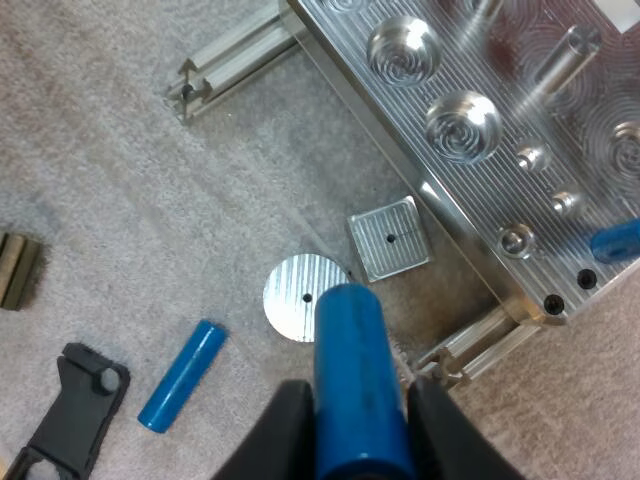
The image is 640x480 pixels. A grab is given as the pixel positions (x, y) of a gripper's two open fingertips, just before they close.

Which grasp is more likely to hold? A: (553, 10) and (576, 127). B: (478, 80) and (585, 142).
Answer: A

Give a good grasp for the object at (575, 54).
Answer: [[530, 43], [589, 92]]

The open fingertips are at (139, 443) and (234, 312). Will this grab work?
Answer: Yes

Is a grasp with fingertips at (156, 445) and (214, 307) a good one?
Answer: Yes

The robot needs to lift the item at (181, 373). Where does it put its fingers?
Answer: [[155, 356], [215, 394]]

